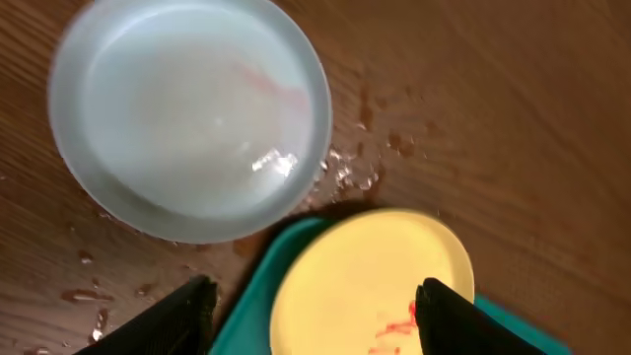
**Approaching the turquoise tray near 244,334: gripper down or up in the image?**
Down.

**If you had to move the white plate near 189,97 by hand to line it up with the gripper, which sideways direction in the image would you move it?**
Right.

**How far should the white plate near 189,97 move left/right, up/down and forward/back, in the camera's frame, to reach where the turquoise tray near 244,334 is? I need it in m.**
Right by 0.032 m, down by 0.187 m, forward by 0.030 m.

